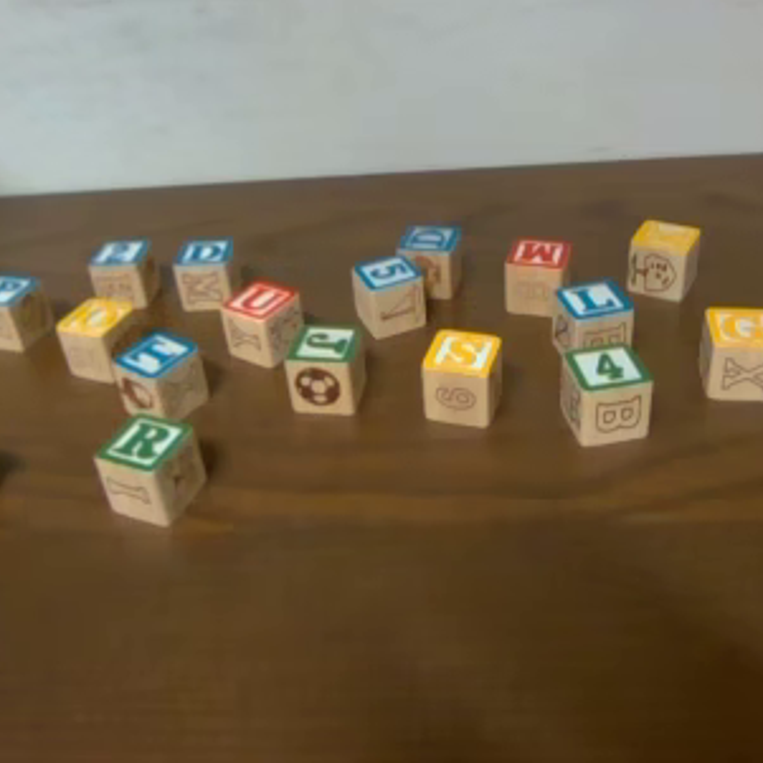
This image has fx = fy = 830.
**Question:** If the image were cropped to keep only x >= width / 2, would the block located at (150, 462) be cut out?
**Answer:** Yes

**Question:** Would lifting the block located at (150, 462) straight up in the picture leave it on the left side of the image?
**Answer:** Yes

